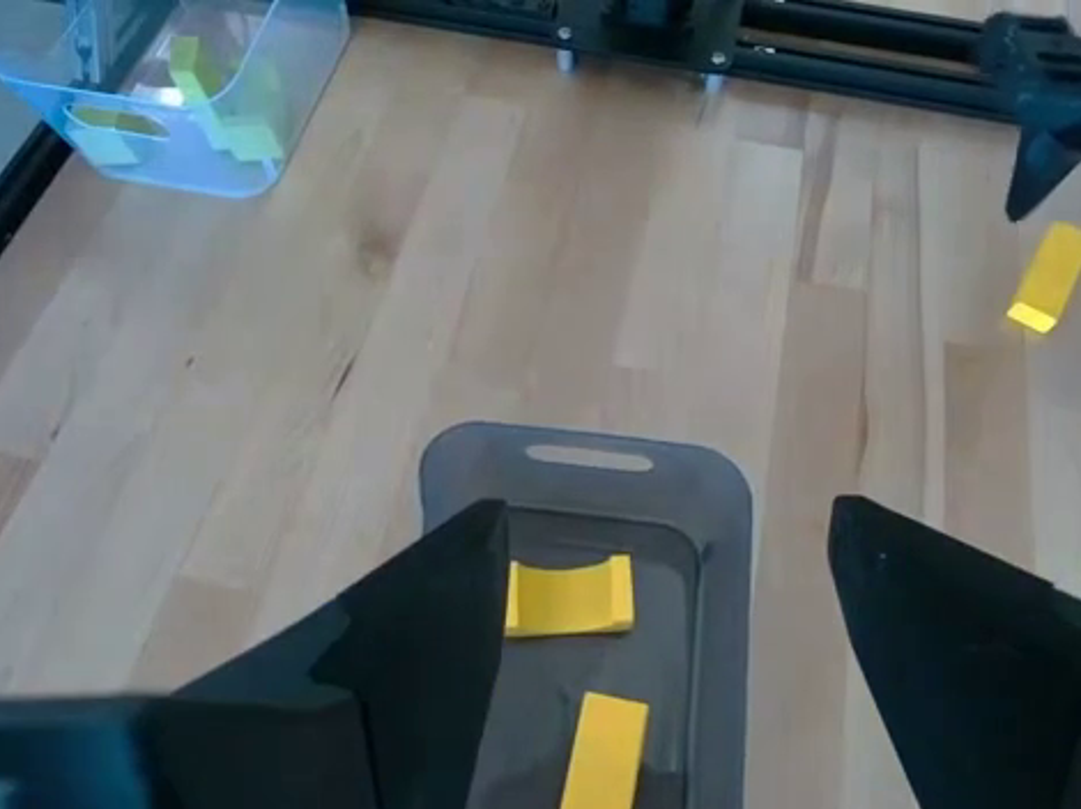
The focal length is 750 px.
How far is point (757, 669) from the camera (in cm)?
35.6
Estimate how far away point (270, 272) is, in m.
0.446
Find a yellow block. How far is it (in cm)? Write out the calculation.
Location: (599, 794)
Edges: (570, 758), (635, 771)
Size in the image = √((635 − 570)² + (771 − 758)²) = 66 px
Real size ≈ 2.9 cm
Distance = focal length × real size / size in the image = 750 × 2.9 / 66 = 33.0 cm
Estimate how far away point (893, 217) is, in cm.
47.6
